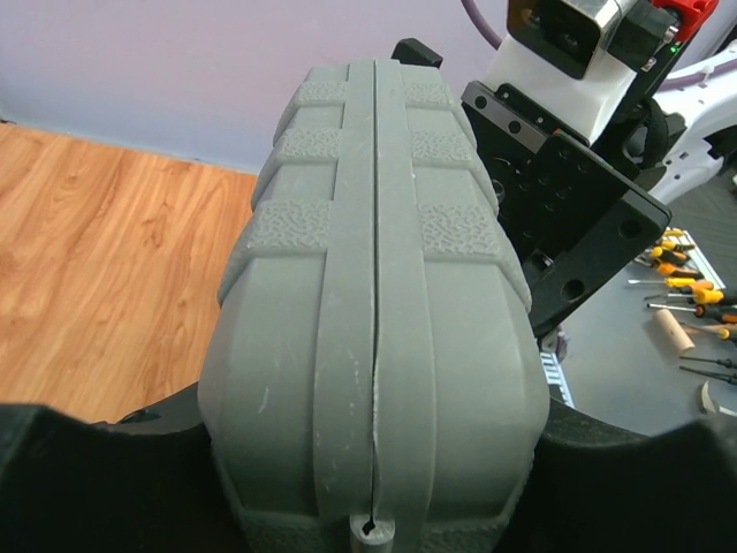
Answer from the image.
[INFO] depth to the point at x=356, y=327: 68 mm
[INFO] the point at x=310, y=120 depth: 114 mm
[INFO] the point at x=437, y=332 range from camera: 70 mm
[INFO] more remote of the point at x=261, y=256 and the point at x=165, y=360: the point at x=165, y=360
